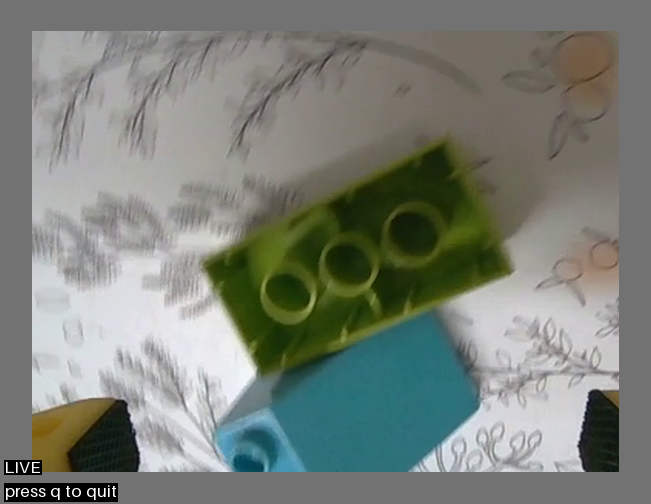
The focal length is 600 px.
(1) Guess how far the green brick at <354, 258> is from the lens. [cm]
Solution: 13.5 cm
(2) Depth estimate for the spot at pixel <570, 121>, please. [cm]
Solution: 13.3 cm
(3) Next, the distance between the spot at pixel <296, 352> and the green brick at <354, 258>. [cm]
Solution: 2.5 cm
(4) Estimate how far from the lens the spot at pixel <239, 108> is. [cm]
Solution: 15.2 cm
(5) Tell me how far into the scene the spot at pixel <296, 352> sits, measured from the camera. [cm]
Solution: 13.7 cm
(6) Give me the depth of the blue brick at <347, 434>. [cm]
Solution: 13.4 cm
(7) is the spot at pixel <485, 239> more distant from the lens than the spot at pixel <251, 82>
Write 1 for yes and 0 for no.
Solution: 0
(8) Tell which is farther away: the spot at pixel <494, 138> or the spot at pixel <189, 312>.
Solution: the spot at pixel <189, 312>
